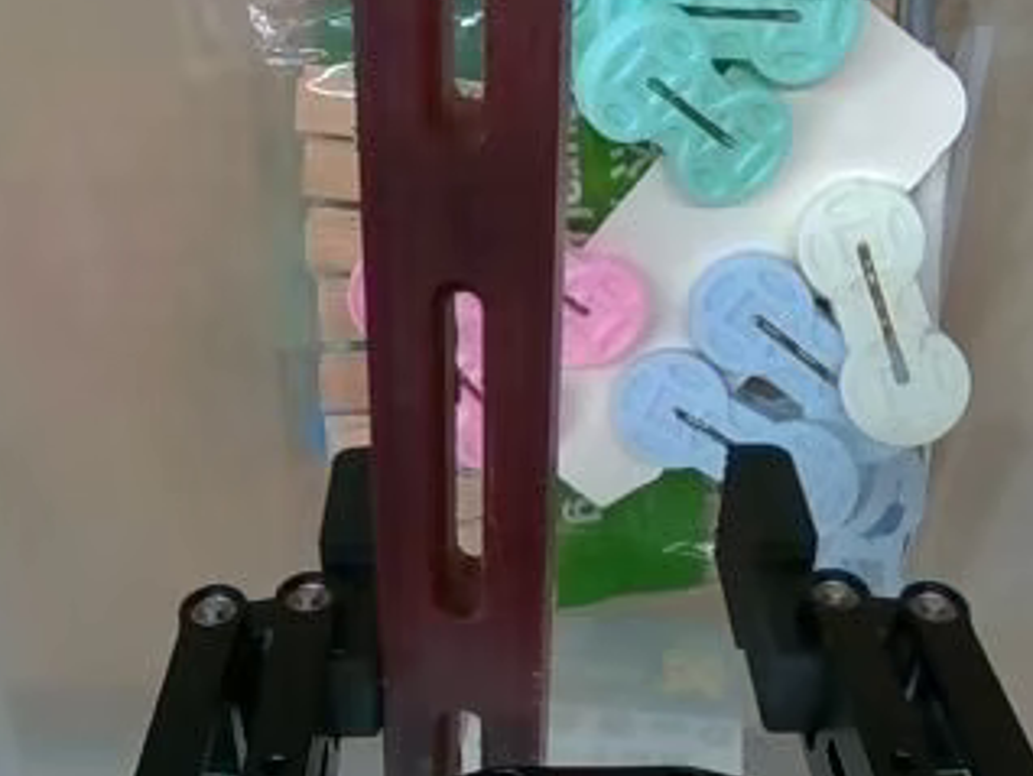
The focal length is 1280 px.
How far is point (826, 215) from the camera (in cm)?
24.3
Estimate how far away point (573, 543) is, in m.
0.28
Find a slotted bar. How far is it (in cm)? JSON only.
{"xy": [456, 183], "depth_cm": 11.1}
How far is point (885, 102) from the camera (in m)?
0.24
